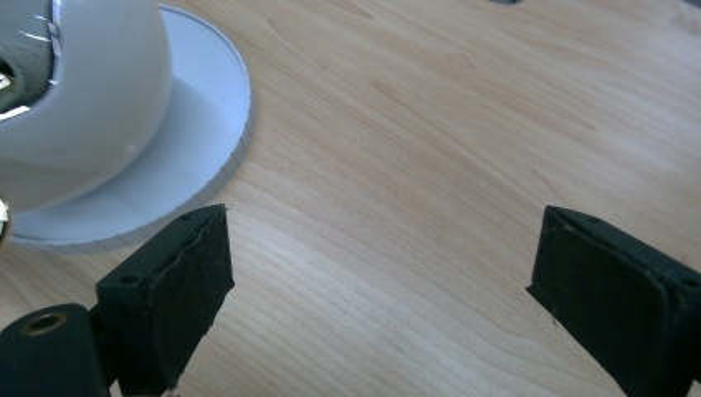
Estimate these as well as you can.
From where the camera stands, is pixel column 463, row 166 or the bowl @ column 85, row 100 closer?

bowl @ column 85, row 100

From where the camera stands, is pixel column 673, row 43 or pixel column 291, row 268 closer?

pixel column 291, row 268

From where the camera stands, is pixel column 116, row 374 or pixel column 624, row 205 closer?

pixel column 116, row 374

